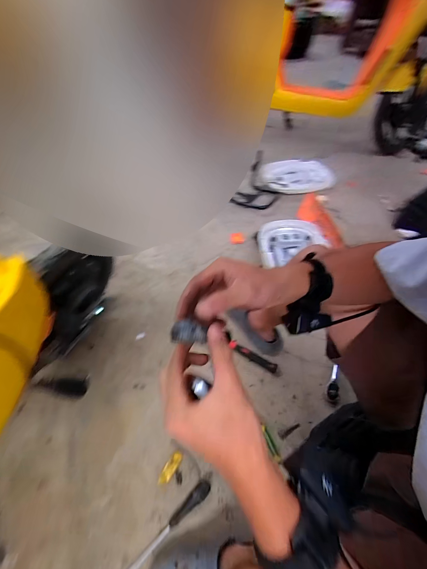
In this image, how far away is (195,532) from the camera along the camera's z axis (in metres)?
0.54

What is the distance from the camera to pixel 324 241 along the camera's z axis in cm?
102.0

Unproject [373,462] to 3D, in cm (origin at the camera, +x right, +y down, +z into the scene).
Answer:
(26.7, 29.6, 42.6)

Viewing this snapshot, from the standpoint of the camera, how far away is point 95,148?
122.6cm

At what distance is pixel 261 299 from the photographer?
0.921ft

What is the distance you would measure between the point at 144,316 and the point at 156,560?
587 millimetres

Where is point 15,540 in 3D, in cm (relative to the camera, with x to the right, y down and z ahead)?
(-43.9, 56.6, 56.6)

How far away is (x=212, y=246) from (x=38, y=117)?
0.94 metres

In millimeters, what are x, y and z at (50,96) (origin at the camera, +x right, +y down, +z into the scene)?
(-622, -719, 975)

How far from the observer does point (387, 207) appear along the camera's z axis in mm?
1224

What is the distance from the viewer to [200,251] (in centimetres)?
106.0

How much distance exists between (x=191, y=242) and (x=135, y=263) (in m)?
0.24

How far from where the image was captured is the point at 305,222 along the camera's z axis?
3.459 feet

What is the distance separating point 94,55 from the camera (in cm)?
84.3

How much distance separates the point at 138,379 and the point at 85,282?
32.2 centimetres

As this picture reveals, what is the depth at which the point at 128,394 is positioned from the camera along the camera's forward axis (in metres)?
0.73

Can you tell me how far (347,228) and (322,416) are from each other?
2.744 feet

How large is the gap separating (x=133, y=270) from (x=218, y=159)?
72.3 centimetres

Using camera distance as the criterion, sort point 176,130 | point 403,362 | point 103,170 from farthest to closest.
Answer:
point 103,170 > point 176,130 > point 403,362

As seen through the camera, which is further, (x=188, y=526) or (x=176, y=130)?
(x=176, y=130)

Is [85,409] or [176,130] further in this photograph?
[176,130]

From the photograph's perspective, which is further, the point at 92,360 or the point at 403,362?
the point at 92,360

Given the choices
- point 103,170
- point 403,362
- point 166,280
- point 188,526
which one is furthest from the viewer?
point 103,170
